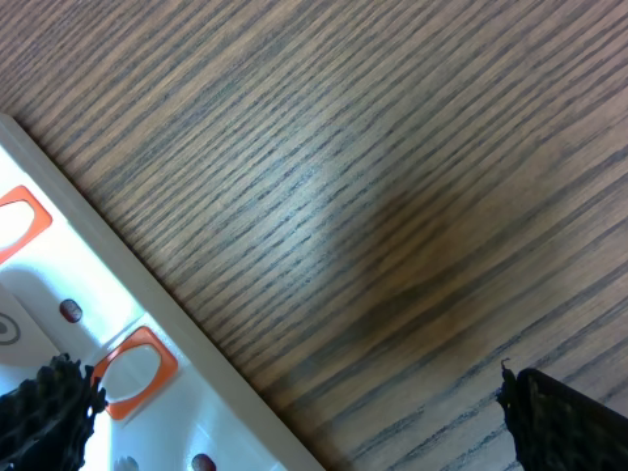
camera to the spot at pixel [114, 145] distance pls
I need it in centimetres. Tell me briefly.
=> Estimated at 13.7 centimeters.
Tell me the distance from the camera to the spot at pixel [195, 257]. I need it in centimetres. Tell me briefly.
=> Maybe 13.5 centimeters.
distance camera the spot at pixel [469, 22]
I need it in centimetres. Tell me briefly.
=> Close to 12.2 centimeters.
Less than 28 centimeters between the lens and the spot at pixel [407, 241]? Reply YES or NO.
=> YES
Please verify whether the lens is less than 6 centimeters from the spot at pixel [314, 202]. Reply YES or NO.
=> NO
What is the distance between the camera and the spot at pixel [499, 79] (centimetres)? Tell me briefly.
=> 12.2 centimeters, roughly.
